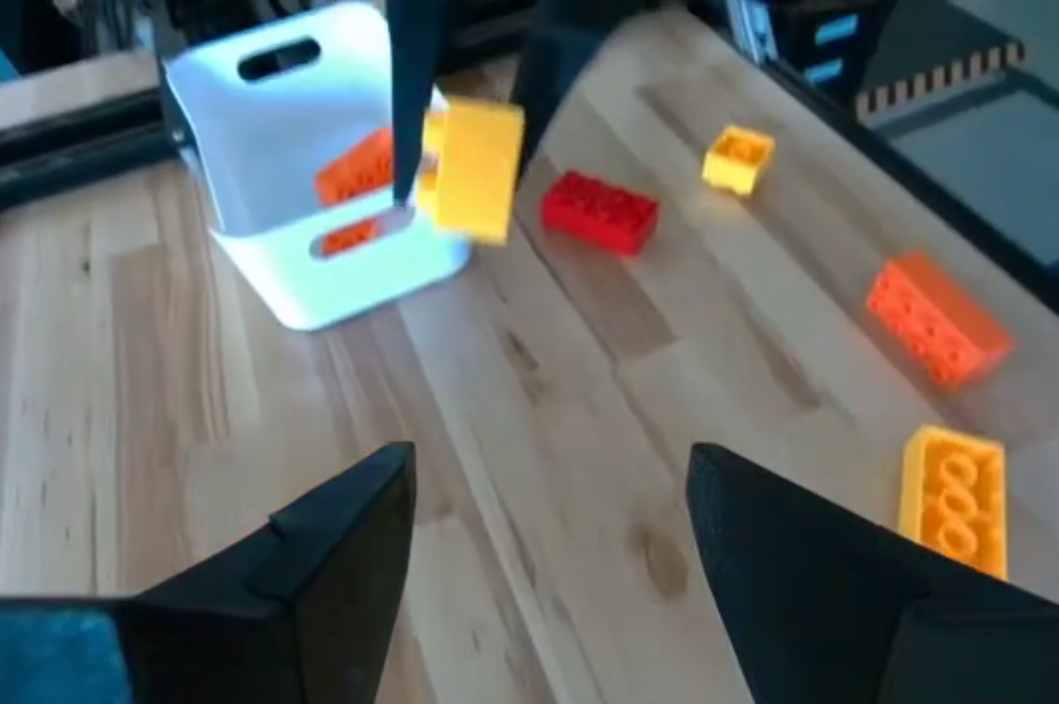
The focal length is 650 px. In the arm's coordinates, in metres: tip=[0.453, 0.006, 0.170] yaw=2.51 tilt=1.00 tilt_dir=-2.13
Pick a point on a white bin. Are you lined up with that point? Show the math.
White bin: pixel (293, 279)
Spot straight below the gripper: (586, 687)
Offset right in the image ≈ -0.135 m
Offset up in the image ≈ 0.186 m
Image right, in the arm's axes = (cos(yaw), sin(yaw)) = (cos(2.51), sin(2.51)) = (-0.807, 0.590)
Image up, in the arm's axes = (-sin(yaw), cos(yaw)) = (-0.590, -0.807)
Move = offset right × image right + offset up × image up = -0.135 × (-0.807, 0.590) + 0.186 × (-0.590, -0.807) = (-0.001, -0.230) m
New position = tip + move = (0.453, 0.006) + (-0.001, -0.230) = (0.452, -0.224) m
Distance to move = √((-0.001)² + (-0.230)²) = 0.230 m
Lined up (within 0.02 m)? 0.230 ≥ 0.02, so no
